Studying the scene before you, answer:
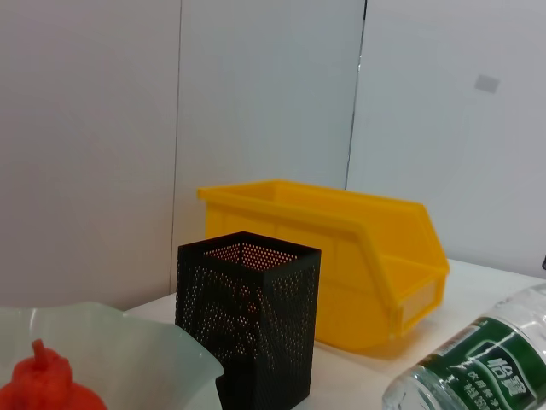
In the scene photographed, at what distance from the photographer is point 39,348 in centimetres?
25.3

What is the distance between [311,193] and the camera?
58.4 centimetres

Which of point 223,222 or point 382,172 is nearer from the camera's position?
point 223,222

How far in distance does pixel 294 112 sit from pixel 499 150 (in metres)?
0.302

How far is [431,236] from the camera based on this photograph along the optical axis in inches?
20.25

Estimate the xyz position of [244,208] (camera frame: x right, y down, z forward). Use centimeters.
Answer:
(-2.1, 0.2, 48.3)

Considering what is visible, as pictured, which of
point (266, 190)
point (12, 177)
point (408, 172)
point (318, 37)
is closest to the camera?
point (12, 177)

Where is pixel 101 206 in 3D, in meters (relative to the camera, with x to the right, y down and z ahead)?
(-0.152, -0.001, 0.476)

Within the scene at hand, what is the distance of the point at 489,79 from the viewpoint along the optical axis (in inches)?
29.36

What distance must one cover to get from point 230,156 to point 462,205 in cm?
38.3

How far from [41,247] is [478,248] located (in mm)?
612

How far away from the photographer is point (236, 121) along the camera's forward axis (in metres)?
0.613

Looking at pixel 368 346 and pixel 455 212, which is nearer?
pixel 368 346

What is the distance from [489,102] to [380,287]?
457 millimetres

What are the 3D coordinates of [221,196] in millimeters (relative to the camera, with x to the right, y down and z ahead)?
(-44, -10, 493)

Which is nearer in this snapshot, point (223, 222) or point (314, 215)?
point (314, 215)

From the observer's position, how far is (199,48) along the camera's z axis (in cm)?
54.4

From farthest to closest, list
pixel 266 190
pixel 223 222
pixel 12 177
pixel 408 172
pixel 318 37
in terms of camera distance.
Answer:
1. pixel 408 172
2. pixel 318 37
3. pixel 266 190
4. pixel 223 222
5. pixel 12 177

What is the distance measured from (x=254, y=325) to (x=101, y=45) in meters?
0.284

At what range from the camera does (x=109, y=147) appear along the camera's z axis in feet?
1.552

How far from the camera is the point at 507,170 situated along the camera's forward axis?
0.749m

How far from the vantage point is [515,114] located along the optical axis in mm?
734

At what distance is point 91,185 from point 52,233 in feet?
0.175
